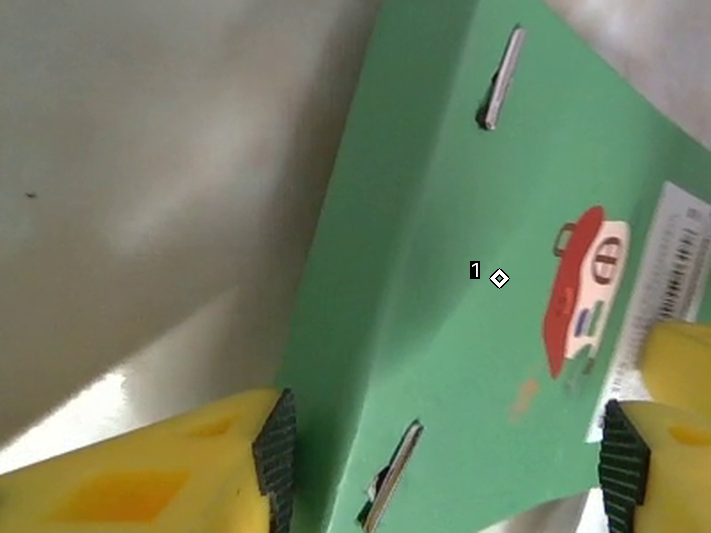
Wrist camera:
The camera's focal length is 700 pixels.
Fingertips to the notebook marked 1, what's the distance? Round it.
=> The notebook marked 1 is 0.03 meters away.
